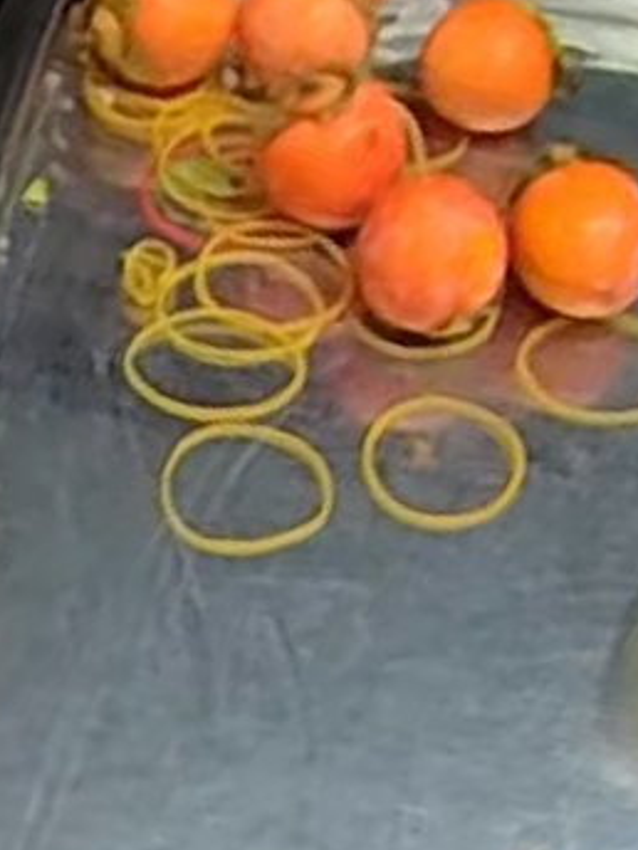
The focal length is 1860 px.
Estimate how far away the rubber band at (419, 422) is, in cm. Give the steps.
Opposite edges: (357, 463), (528, 463)
Actual size ≈ 4.8 cm
Apparent size = 528 - 357 = 171 px
Depth = focal length · actual size / apparent size = 1860 · 4.8 / 171 = 52.2 cm
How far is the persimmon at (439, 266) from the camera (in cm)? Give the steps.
Opposite edges: (431, 171), (431, 340)
Actual size ≈ 4.8 cm
Apparent size = 340 - 171 = 169 px
Depth = focal length · actual size / apparent size = 1860 · 4.8 / 169 = 52.8 cm
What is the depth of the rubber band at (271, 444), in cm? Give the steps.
Opposite edges: (157, 489), (336, 489)
Actual size ≈ 4.9 cm
Apparent size = 336 - 157 = 179 px
Depth = focal length · actual size / apparent size = 1860 · 4.9 / 179 = 50.9 cm
